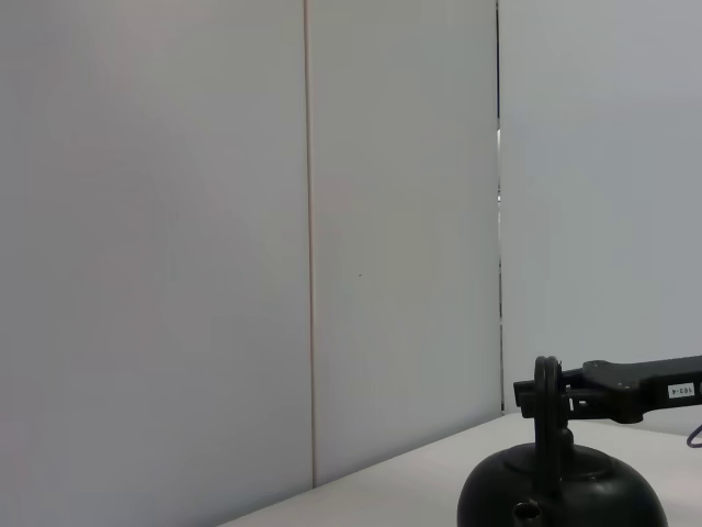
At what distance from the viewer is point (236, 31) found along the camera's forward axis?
1.973 ft

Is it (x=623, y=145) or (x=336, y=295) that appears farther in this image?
(x=623, y=145)

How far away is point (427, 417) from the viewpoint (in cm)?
83.3

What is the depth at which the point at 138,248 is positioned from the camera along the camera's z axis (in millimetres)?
525

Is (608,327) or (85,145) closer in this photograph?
(85,145)

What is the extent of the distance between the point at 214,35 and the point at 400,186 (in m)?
0.295

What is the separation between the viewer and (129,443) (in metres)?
0.520

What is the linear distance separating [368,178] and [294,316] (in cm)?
18.8

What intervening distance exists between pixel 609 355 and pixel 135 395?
0.636 metres

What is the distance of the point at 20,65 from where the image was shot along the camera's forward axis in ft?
1.503

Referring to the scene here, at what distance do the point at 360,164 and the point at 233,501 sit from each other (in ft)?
1.207

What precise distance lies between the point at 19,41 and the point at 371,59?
1.291 ft

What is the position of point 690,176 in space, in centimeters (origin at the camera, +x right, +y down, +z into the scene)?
(42.2, -10.9, 82.1)

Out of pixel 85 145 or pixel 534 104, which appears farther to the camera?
pixel 534 104

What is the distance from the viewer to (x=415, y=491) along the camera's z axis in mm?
656

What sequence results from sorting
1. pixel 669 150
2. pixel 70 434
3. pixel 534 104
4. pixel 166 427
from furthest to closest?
pixel 534 104, pixel 669 150, pixel 166 427, pixel 70 434

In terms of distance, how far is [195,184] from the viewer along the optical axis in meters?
0.566

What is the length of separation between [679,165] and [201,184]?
0.595 metres

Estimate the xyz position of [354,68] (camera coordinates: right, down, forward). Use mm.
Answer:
(12, -214, 728)

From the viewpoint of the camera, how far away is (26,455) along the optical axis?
1.514 ft

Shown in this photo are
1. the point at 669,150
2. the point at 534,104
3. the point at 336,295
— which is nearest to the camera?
the point at 336,295

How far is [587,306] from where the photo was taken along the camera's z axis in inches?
35.78

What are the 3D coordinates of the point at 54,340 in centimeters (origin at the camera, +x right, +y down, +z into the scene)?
(-20.4, 5.3, 47.5)
